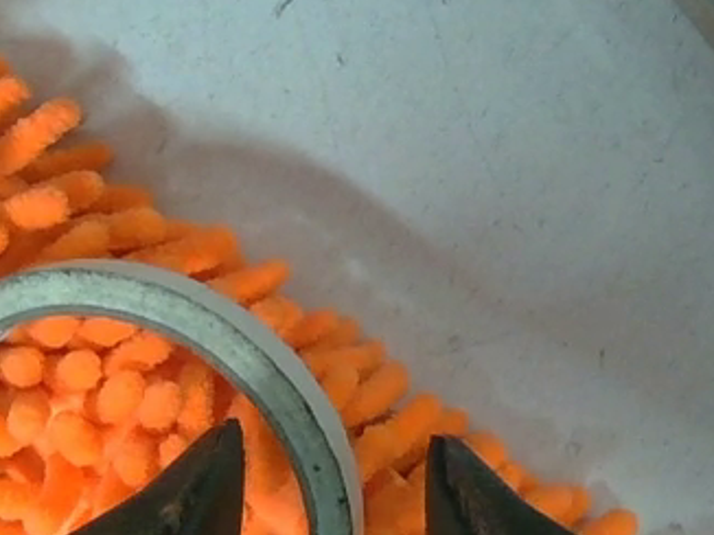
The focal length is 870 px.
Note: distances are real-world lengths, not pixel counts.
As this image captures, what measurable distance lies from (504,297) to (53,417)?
3.75 inches

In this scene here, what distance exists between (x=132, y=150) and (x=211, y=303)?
0.217ft

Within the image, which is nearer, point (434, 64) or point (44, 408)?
point (44, 408)

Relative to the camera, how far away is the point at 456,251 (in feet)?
0.617

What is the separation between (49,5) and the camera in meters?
0.197

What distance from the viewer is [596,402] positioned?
186 mm

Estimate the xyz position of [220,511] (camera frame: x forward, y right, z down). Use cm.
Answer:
(11.6, -1.9, 3.3)

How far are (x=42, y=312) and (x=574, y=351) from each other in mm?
108

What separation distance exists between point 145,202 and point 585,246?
9.3 cm

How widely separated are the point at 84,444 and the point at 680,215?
0.418ft

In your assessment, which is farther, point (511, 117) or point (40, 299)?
point (511, 117)

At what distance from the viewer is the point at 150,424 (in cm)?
15.7

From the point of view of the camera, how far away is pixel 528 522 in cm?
10.0

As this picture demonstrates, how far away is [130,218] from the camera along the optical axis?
0.538 feet

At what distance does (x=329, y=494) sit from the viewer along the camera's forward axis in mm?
142

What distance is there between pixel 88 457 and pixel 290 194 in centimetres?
7.0

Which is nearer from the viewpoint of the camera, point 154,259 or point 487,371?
point 154,259

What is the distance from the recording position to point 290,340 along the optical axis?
17.5cm

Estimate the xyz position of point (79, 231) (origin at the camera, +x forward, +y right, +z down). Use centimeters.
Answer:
(16.0, -5.1, -0.6)

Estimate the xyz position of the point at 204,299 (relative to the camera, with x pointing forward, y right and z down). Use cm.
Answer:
(14.4, -2.5, 0.5)

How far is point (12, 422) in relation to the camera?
158mm
